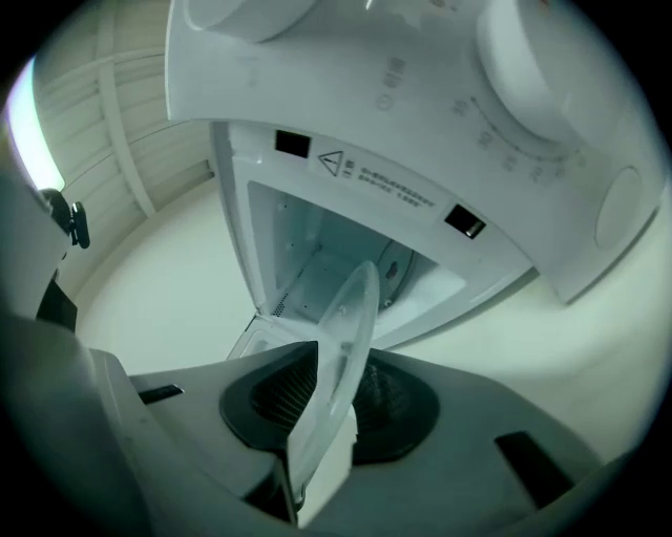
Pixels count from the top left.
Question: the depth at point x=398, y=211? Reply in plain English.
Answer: About 2.9 inches from the camera.

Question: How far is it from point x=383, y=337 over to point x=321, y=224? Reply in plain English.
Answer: roughly 11.6 inches

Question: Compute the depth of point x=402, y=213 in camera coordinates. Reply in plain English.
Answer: It's roughly 2.8 inches from the lens.

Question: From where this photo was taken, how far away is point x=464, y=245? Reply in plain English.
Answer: Looks like 2.7 inches.

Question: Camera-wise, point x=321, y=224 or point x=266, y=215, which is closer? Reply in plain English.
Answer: Point x=266, y=215 is the nearer one.

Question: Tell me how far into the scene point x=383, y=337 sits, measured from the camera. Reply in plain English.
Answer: About 8.6 inches.

